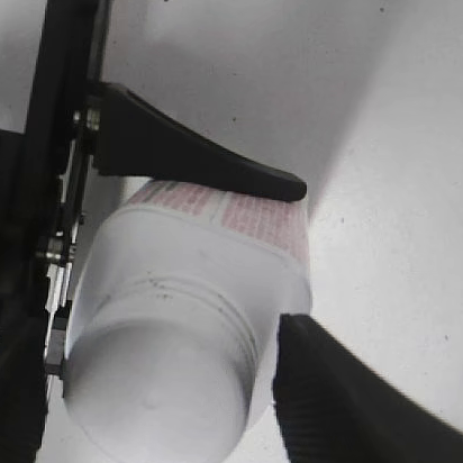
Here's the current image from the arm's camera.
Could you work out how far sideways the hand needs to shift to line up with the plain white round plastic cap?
It comes to 0.1 cm left.
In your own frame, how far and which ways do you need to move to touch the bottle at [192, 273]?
To get to the bottle: 0.7 cm right, 1.5 cm up and 1.2 cm forward.
